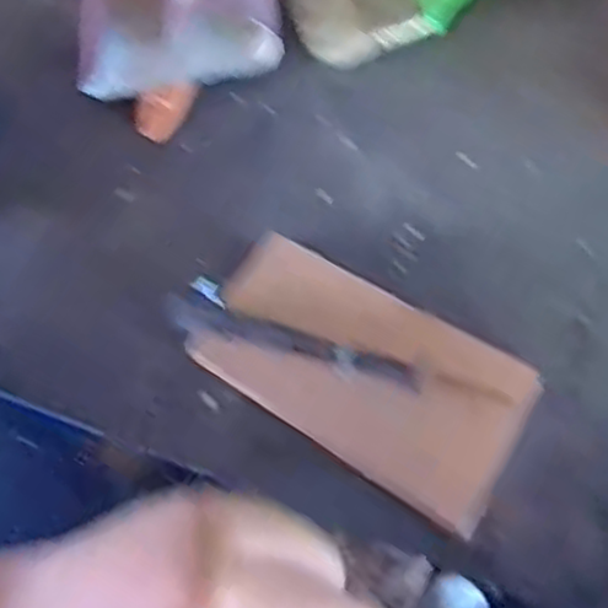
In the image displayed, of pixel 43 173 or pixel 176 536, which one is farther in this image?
pixel 43 173

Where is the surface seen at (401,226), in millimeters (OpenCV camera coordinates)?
(48, -39, 404)

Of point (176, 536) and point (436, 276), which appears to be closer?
point (176, 536)

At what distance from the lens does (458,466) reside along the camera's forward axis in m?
0.34

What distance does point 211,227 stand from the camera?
1.325 feet

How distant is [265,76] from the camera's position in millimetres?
428

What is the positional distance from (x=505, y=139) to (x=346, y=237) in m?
0.10

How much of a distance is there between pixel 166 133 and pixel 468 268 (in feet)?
0.55

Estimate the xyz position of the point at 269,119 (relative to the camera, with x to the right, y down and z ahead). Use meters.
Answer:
(-0.018, -0.097, 0.424)

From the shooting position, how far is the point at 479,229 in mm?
402

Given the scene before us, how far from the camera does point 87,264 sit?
40.0 cm

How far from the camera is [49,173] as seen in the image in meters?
0.42

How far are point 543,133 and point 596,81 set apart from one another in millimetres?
47

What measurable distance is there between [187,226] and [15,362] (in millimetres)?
99

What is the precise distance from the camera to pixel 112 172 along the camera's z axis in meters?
0.42

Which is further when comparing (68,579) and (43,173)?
(43,173)

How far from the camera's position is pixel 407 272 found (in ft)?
1.30

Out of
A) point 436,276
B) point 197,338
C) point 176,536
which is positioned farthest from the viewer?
point 436,276

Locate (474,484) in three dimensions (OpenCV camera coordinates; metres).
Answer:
(0.067, 0.068, 0.337)

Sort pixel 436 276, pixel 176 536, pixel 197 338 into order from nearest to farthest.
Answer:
pixel 176 536, pixel 197 338, pixel 436 276

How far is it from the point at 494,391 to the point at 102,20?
0.27m

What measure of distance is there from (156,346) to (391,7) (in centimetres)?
22.2

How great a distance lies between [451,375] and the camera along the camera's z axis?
0.34 meters
